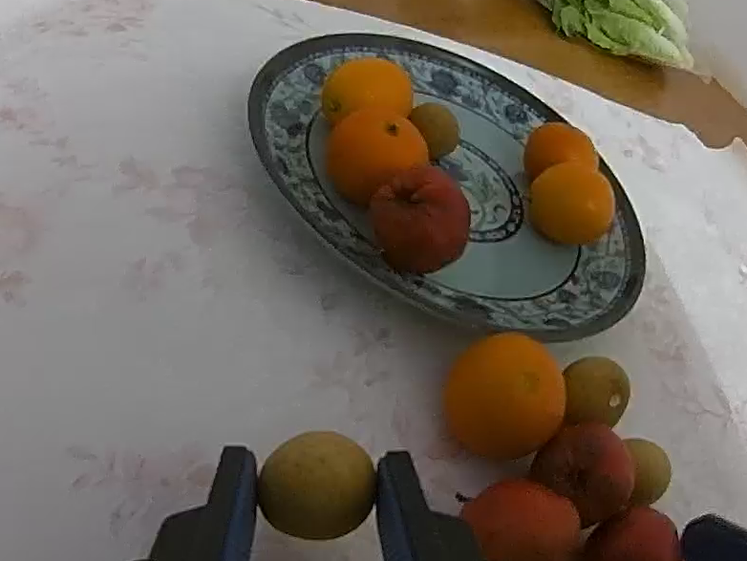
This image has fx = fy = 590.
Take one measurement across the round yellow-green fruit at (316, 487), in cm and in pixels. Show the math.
True span ≈ 2.3 cm
Edge pixels: (316, 431), (316, 540)
Span in pixels = 540 - 431 = 109 px
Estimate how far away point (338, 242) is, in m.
0.178
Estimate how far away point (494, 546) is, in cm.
12.6
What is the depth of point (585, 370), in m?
0.169
